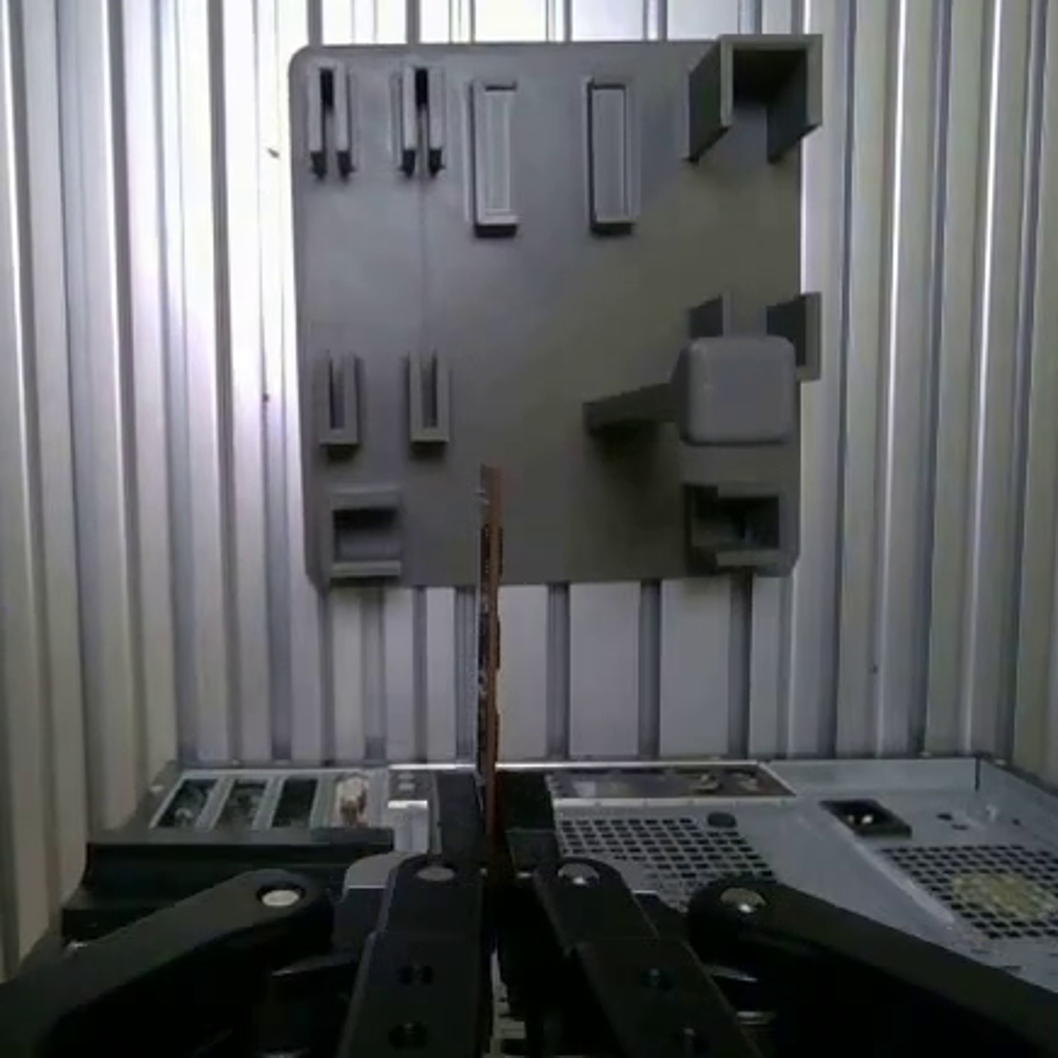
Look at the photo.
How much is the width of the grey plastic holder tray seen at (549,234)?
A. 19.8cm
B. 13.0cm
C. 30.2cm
A
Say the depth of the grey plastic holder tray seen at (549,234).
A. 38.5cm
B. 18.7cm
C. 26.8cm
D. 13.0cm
A
